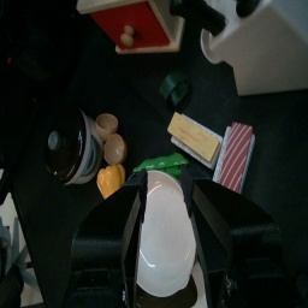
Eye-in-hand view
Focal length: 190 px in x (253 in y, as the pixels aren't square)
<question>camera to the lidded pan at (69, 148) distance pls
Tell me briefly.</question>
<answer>I'd say 14.2 inches.</answer>
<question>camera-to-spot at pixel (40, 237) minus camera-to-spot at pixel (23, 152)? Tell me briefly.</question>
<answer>I'd say -4.5 inches.</answer>
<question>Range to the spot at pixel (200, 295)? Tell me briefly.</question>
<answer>Depth: 9.4 inches.</answer>
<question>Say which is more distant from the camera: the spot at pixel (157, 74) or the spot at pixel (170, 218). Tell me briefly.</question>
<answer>It's the spot at pixel (157, 74).</answer>
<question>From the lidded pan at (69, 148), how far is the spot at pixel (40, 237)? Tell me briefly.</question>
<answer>approx 9.2 inches</answer>
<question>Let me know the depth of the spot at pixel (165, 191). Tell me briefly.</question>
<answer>It's roughly 10.7 inches from the lens.</answer>
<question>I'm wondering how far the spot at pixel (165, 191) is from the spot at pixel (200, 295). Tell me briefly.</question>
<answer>Just about 4.3 inches.</answer>
